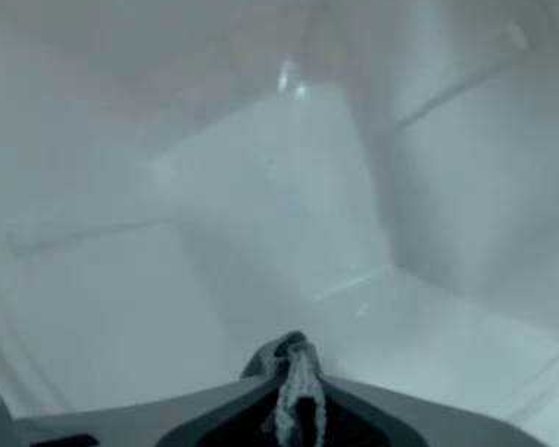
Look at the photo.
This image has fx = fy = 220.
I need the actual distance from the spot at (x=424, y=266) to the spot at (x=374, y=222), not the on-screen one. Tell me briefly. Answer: approx 6 cm
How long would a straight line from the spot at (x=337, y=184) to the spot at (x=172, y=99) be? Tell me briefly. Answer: Around 17 cm.
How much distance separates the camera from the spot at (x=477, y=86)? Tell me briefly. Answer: Somewhere near 10 cm.
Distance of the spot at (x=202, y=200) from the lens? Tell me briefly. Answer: Around 19 cm.
